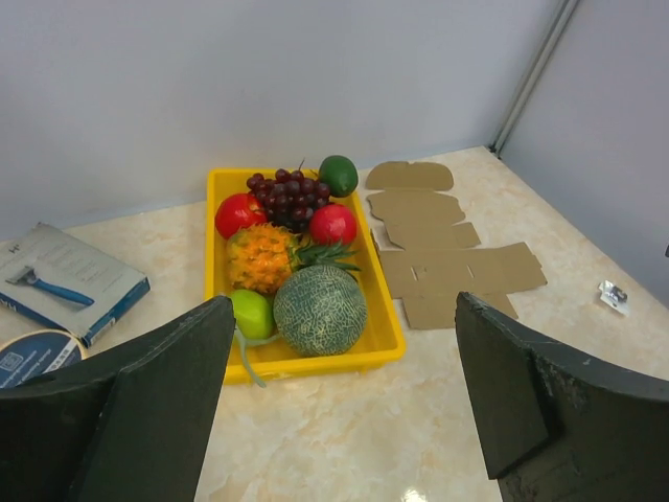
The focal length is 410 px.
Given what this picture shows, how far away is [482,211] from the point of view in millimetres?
824

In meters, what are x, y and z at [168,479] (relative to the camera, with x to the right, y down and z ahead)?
(-0.040, 0.054, 0.096)

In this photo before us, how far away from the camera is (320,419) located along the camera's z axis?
1.643 ft

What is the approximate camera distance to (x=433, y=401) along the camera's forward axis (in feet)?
1.77

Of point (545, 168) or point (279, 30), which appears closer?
point (279, 30)

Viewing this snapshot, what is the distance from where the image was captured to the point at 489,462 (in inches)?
4.44

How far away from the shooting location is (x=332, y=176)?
0.65 meters

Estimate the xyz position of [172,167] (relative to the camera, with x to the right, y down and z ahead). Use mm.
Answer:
(-269, -135, 656)

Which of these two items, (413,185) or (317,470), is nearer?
(317,470)

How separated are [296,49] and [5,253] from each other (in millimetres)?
499

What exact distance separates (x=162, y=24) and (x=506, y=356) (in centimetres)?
56.8

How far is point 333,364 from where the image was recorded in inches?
19.18

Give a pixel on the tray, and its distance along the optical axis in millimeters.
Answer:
[314, 364], 483 millimeters

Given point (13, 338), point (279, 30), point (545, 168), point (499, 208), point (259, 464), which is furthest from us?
point (545, 168)

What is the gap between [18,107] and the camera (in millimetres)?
494

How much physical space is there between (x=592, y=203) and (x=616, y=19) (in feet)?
1.13

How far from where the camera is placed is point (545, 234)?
2.645 ft

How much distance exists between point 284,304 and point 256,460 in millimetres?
178
